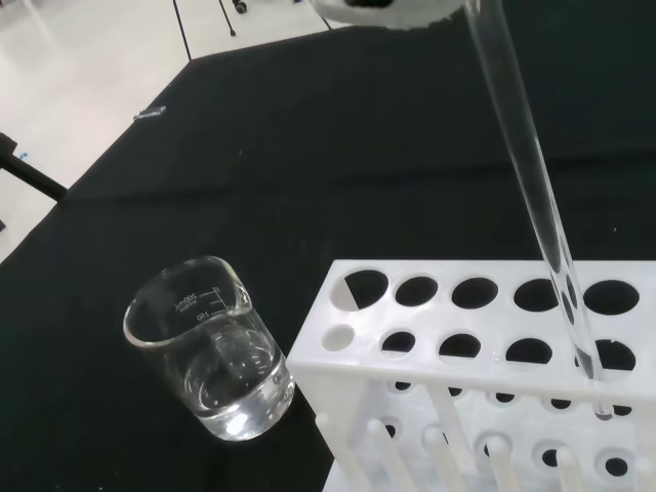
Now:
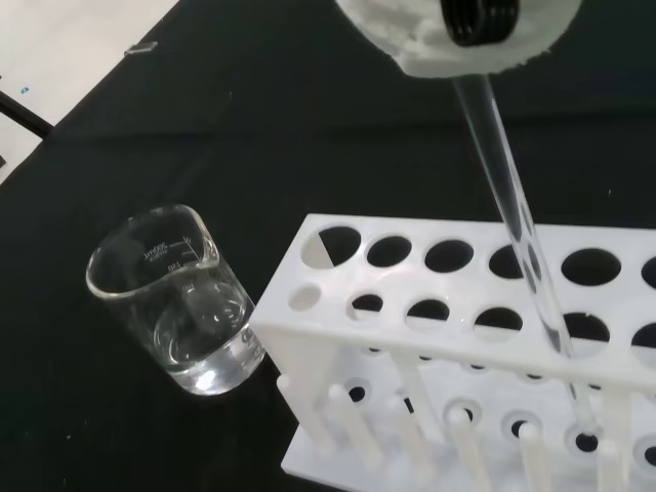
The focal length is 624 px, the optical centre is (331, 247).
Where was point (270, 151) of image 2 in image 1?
[283, 203]
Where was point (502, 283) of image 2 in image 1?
[530, 315]
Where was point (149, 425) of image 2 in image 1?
[182, 474]
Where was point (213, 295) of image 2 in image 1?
[241, 342]
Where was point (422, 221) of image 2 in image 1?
[445, 262]
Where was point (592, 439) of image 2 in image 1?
[622, 463]
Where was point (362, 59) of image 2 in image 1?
[366, 114]
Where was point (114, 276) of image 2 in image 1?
[149, 326]
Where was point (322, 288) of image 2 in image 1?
[354, 328]
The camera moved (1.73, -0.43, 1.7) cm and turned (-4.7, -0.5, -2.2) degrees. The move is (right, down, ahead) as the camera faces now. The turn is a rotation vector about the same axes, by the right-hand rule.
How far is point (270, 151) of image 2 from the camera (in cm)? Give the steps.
Match in image 1: (283, 203)
Lens distortion: small
Corrected for the turn = (283, 203) rotated by (4.7, 0.5, 2.2) degrees = (291, 149)
Disparity in x = 291 - 270 = 21 px
Pixels from centre = 291 - 331 = -40 px
Depth = (focal length · move right - pixels from centre · move ahead) / disparity = (624 · 1.73 - (-40) · 1.7) / 21 = (1079.52 - (-68)) / 21 = 1147.52 / 21 = 54.6 cm
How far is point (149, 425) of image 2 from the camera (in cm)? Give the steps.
Match in image 1: (182, 474)
Lens distortion: small
Corrected for the turn = (182, 474) rotated by (4.7, 0.5, 2.2) degrees = (184, 412)
Disparity in x = 184 - 149 = 35 px
Pixels from centre = 184 - 331 = -147 px
Depth = (focal length · move right - pixels from centre · move ahead) / disparity = (624 · 1.73 - (-147) · 1.7) / 35 = (1079.52 - (-249.9)) / 35 = 1329.42 / 35 = 38.0 cm
